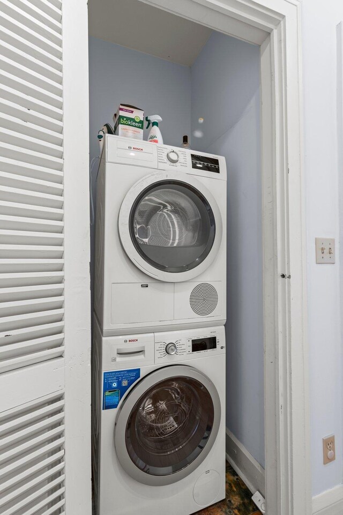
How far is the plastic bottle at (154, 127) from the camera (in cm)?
137.3
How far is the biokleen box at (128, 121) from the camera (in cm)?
128.3
